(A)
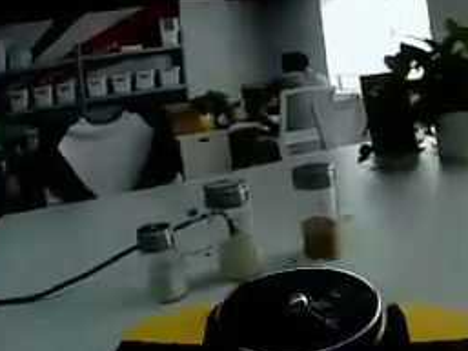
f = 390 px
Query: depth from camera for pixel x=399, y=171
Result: 33.4 inches
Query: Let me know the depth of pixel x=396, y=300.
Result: 13.6 inches
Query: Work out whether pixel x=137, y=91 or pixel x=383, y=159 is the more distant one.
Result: pixel x=137, y=91
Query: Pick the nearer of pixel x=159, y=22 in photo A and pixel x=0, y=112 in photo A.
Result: pixel x=0, y=112 in photo A
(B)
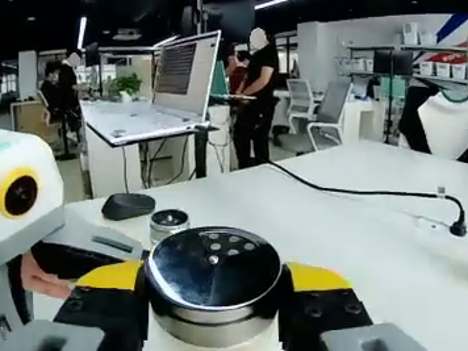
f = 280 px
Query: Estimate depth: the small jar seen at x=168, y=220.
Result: 11.2 inches
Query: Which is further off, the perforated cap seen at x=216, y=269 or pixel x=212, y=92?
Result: pixel x=212, y=92
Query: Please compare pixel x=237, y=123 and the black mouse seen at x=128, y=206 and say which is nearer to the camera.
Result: the black mouse seen at x=128, y=206
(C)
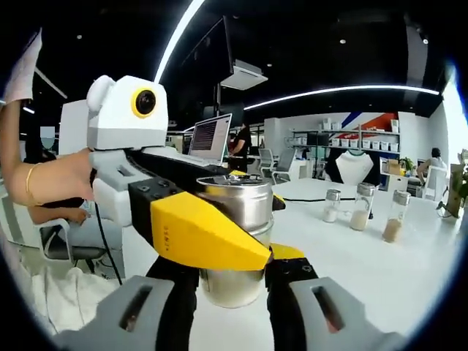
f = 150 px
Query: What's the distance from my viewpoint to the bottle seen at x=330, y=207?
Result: 13.8 inches
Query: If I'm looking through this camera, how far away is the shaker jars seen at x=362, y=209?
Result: 10.9 inches
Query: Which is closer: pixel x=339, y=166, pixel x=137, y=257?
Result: pixel x=137, y=257
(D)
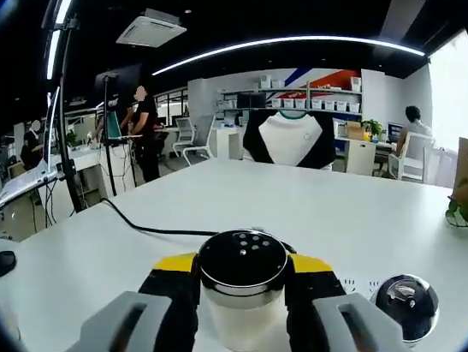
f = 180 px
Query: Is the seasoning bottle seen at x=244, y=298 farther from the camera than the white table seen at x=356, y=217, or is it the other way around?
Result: the white table
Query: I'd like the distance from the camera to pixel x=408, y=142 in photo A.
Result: 40.2 inches
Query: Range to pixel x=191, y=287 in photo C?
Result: 2.4 inches
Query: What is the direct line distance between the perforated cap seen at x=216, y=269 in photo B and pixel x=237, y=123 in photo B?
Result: 89.9 inches
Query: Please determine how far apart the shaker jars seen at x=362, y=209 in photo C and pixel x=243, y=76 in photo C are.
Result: 124.5 inches
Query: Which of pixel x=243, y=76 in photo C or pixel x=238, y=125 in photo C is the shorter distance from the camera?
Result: pixel x=238, y=125 in photo C
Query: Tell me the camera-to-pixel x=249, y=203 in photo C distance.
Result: 2.6 inches
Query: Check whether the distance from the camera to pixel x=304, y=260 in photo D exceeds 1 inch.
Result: yep
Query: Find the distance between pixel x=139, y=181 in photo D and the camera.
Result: 85.6 inches
